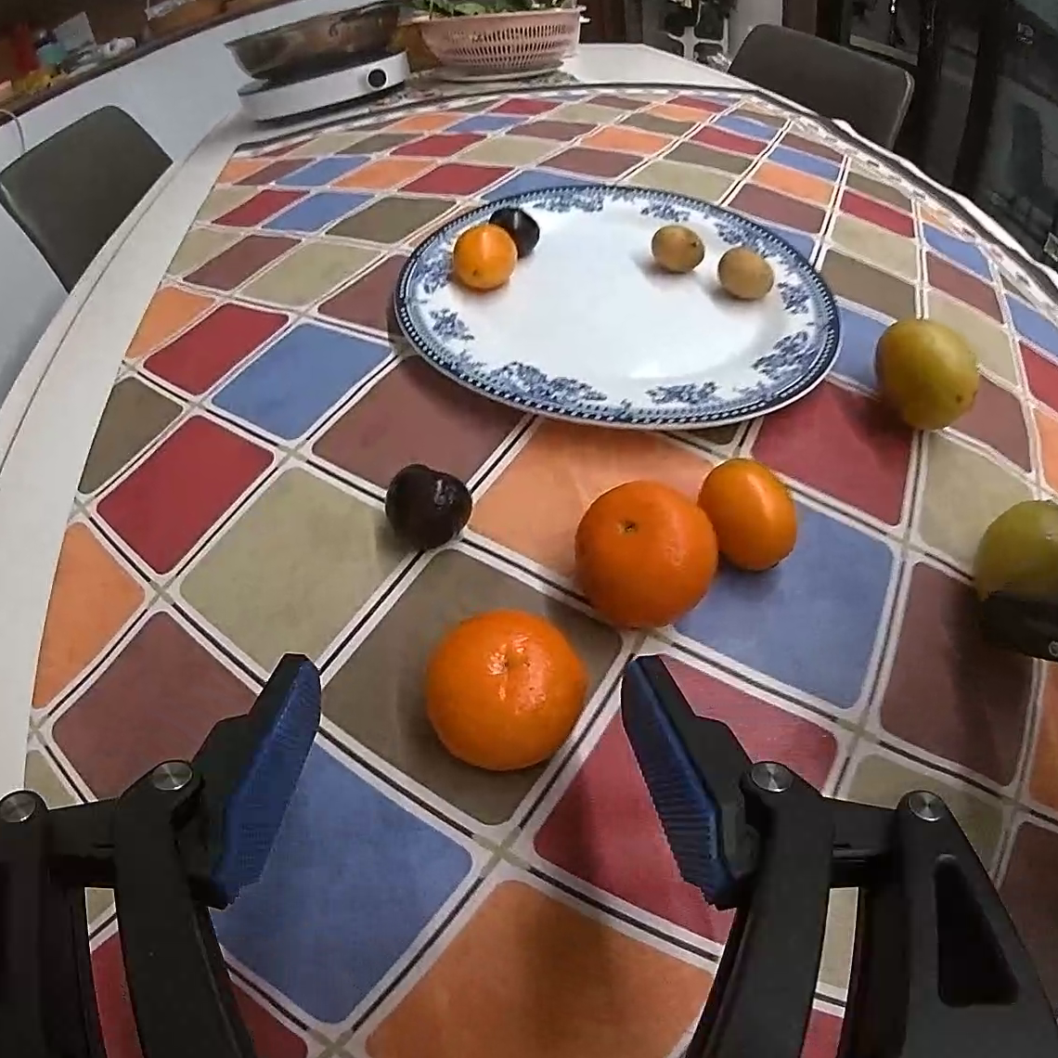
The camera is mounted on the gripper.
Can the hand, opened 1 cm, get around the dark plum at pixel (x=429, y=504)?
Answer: no
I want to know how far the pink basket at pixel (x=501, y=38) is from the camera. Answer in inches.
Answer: around 21.0 in
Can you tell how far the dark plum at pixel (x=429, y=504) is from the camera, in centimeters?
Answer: around 17.4 cm
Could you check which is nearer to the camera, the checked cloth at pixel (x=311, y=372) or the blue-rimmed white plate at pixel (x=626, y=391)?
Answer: the blue-rimmed white plate
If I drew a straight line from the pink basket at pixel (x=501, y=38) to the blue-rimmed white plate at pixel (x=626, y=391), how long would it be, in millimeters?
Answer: around 651 mm
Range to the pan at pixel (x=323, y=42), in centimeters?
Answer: around 52.0 cm
